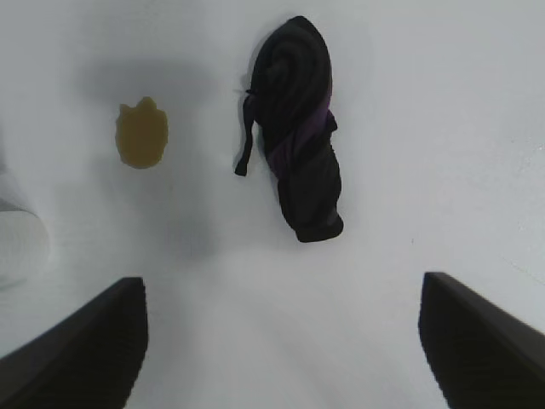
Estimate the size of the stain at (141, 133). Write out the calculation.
Real span ≈ 4.7 cm
Opposite edges: (141, 98), (141, 168)
Span in the image = 168 - 98 = 70 px
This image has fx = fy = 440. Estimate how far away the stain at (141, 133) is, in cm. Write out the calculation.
Distance from the camera = focal length · real span / span in the image = 440 · 4.7 / 70 = 29.5 cm
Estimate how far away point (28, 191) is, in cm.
31.9
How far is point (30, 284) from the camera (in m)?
0.318
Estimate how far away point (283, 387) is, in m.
0.273
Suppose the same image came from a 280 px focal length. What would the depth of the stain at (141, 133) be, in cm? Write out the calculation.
Distance from the camera = focal length · real span / span in the image = 280 · 4.7 / 70 = 18.8 cm
